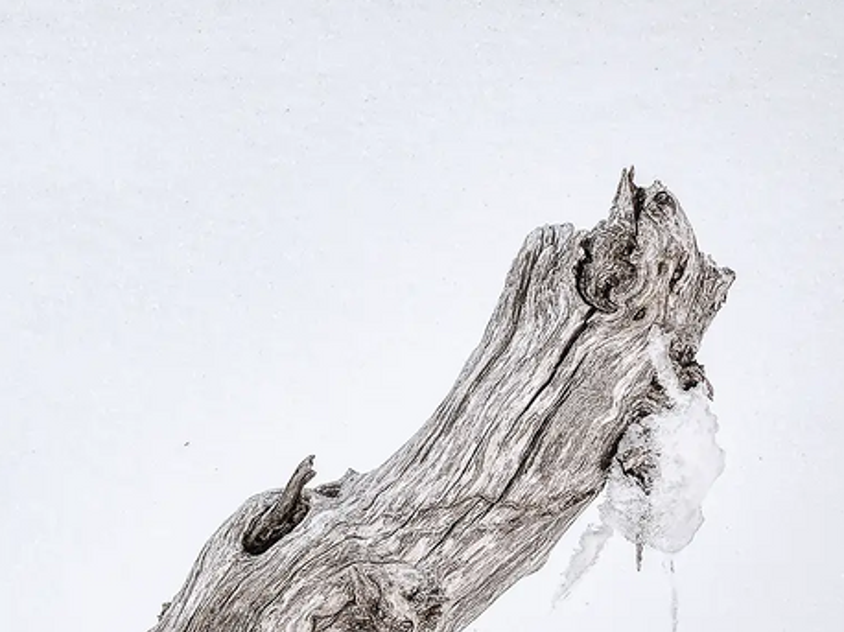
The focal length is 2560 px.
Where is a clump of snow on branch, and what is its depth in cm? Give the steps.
Position in the image: (655, 483)
Endpoints: (562, 599), (710, 404)
Span in pixels = sqrt((710 - 562)**2 + (599 - 404)**2) = 245 px
True span ~ 27.2 cm
Depth = focal length * true span / span in pixels = 2560 * 27.2 / 245 = 284.2 cm
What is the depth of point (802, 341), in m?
3.718
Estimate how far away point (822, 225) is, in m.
3.842
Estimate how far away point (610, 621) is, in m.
3.451
